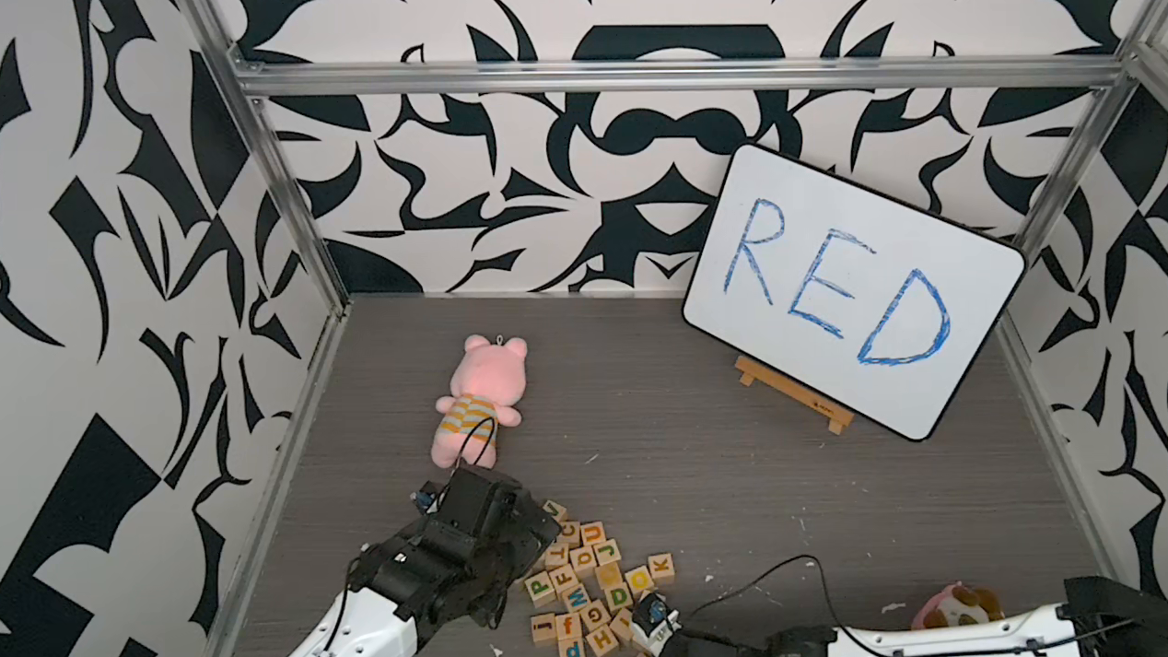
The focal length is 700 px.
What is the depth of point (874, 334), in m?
0.97
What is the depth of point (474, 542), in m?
0.61
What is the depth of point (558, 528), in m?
0.75
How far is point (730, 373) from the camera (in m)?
1.09
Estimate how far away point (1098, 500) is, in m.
1.03
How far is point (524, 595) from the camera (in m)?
0.87
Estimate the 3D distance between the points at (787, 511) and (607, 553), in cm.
25.9
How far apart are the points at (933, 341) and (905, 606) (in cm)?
34.6
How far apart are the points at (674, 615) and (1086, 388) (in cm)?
73.7
